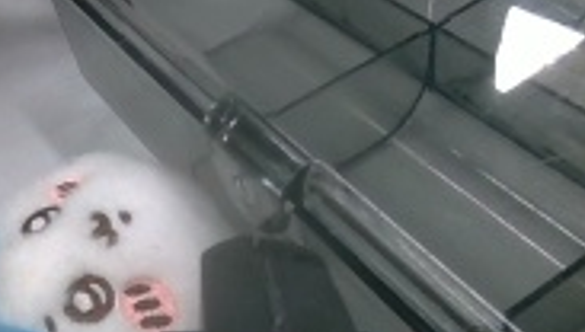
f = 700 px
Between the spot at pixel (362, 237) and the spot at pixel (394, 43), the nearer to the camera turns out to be the spot at pixel (362, 237).
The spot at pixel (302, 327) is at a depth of 0.08 m.
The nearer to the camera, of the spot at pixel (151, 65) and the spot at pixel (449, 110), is the spot at pixel (151, 65).
